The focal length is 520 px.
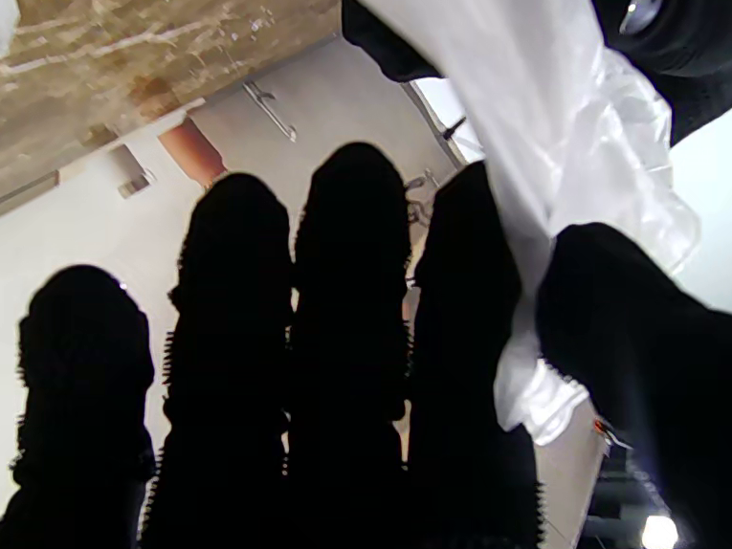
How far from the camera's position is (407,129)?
1.087 m

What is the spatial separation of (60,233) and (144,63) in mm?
296

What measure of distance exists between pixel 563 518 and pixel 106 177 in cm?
108.5

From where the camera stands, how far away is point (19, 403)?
58.2 cm

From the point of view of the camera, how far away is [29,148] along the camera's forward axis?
46.6 centimetres

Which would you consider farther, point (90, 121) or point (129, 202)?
point (129, 202)

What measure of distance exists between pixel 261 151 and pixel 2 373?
0.494 m

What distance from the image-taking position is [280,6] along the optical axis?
0.580m

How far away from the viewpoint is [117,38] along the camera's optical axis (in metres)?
0.389

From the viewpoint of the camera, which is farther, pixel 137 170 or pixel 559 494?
pixel 559 494

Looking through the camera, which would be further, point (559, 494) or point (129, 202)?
point (559, 494)

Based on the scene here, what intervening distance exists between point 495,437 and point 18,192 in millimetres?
628

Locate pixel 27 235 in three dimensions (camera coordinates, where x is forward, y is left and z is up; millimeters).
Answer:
(624, 422, 48)

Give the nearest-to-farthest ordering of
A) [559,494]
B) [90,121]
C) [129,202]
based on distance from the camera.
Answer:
1. [90,121]
2. [129,202]
3. [559,494]

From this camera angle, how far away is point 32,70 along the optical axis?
1.140ft

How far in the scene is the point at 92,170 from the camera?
0.689 metres

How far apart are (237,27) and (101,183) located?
301 millimetres

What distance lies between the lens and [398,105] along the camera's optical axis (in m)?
1.089

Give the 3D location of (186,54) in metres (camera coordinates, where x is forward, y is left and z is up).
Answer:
(0.521, 0.183, 0.223)

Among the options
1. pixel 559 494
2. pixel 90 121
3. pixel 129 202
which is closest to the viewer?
pixel 90 121

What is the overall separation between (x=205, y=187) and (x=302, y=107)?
0.848 ft

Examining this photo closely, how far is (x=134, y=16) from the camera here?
0.377 meters

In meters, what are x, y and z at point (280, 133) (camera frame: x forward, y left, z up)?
(0.892, 0.147, 0.242)
